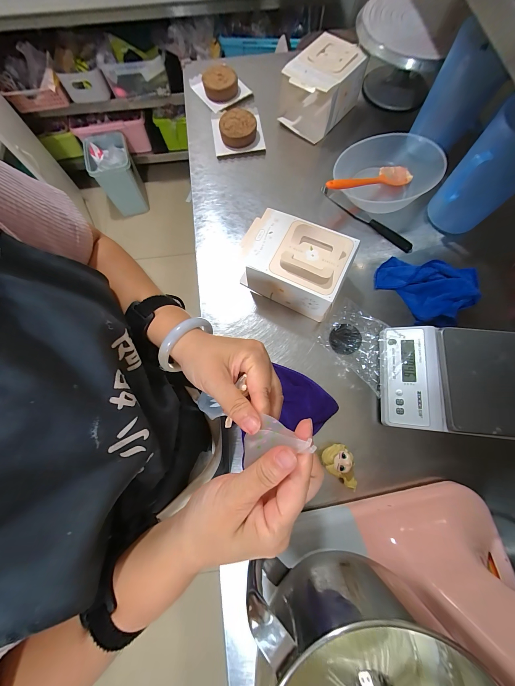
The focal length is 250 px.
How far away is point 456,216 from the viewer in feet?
1.862

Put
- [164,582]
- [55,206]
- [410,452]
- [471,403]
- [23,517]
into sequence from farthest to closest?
[410,452], [471,403], [55,206], [164,582], [23,517]

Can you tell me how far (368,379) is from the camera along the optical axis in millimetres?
473

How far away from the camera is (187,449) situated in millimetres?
331

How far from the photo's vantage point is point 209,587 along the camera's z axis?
149.8cm

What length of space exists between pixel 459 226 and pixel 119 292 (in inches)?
28.90

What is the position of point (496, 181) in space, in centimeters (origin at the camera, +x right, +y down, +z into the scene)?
(46.6, -31.6, 48.8)

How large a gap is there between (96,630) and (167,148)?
81.11 inches

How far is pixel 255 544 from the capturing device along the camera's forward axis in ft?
0.524

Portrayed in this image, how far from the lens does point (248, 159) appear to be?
677mm

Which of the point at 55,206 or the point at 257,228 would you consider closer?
the point at 55,206

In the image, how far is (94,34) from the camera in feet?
4.069

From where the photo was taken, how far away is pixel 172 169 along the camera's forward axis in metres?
1.650

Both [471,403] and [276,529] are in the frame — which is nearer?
[276,529]

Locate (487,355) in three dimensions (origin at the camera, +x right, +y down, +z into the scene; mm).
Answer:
(412, 22, 448)

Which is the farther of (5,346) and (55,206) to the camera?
(55,206)

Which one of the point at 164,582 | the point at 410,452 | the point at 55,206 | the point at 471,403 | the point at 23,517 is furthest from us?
the point at 410,452

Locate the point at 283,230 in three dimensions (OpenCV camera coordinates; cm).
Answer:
(4.9, -21.4, 47.2)

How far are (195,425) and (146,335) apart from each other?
0.151 metres

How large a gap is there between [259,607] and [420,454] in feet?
1.298

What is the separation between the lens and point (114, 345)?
21.5 cm

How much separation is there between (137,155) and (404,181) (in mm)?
1761

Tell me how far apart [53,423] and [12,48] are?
2.198 m
